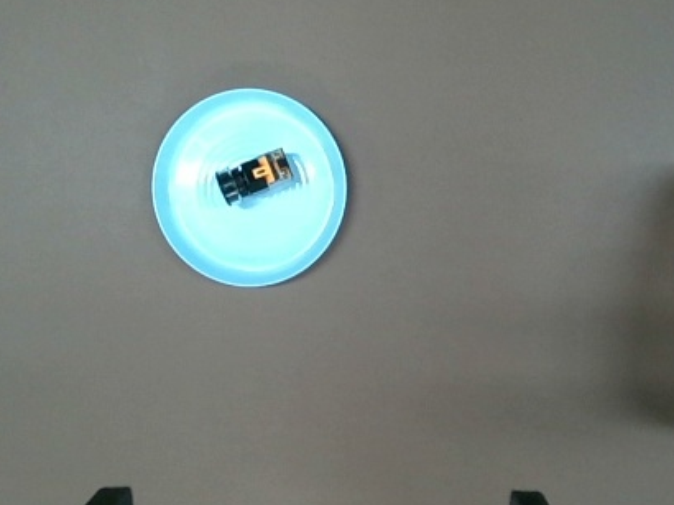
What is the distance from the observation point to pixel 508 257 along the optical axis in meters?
0.608

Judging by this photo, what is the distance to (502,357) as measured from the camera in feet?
2.009

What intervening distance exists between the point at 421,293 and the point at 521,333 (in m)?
0.105

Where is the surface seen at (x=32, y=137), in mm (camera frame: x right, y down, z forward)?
(-298, -112, 640)

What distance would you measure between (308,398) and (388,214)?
0.651ft

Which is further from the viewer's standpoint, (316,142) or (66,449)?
(66,449)

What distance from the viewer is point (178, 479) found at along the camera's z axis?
64.3 cm

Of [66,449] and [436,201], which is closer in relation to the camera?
[436,201]

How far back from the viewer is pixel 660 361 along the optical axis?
1.969ft

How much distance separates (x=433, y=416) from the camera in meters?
0.620

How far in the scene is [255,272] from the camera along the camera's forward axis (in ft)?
2.025

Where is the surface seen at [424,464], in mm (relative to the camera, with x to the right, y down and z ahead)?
(88, 212, 623)

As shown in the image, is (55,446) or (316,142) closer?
(316,142)

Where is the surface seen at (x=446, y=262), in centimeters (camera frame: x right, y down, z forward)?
(10.6, 1.0, 61.3)

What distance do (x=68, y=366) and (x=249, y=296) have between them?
19.9cm

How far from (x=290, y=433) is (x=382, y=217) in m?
0.233

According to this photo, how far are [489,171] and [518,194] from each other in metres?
0.036

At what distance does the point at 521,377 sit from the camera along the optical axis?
0.612 metres

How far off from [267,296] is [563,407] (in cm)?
31.0

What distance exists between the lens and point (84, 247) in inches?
25.22

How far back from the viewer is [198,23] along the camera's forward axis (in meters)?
0.623
